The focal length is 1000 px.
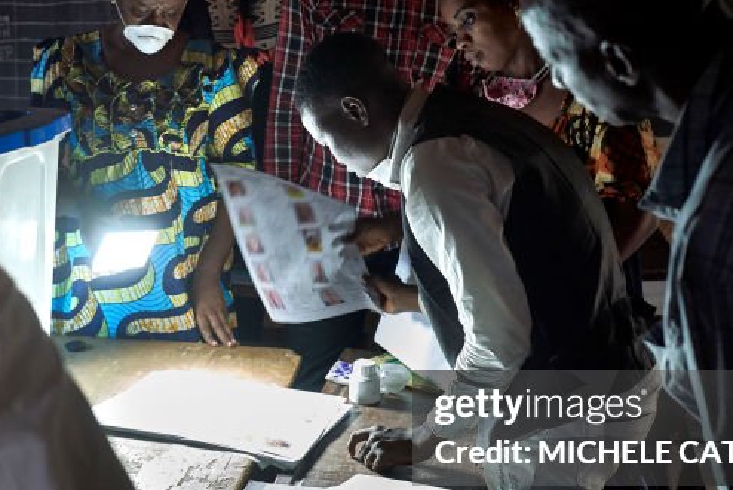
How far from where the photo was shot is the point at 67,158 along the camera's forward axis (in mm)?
2420

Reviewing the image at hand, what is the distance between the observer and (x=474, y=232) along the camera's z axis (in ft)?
5.77

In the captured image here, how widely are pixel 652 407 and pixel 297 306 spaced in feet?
2.50

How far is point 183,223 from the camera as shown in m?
2.48

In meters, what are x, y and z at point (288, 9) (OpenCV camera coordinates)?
(-0.24, -0.72, 3.07)

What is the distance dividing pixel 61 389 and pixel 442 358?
1480mm

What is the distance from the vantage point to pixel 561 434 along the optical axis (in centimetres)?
196

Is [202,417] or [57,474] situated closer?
[57,474]

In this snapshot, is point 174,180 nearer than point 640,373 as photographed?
No

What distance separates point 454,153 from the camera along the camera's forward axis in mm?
1798

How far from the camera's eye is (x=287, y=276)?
2110 millimetres

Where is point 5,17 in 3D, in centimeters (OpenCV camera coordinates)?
(-155, -98, 418)

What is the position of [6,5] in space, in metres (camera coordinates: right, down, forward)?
(-1.54, -1.03, 4.16)

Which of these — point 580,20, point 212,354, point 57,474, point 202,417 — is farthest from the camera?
point 212,354

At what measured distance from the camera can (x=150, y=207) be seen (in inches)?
95.8

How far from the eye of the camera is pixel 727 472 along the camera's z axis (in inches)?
48.2

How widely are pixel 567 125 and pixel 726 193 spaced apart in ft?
4.31

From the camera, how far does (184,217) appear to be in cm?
248

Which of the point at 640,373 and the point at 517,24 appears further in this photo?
the point at 517,24

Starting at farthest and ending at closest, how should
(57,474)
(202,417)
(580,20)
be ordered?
(202,417) → (580,20) → (57,474)

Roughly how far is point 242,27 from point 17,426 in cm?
276

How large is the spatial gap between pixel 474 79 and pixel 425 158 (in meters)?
1.10

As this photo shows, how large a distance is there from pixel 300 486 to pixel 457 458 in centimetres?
28
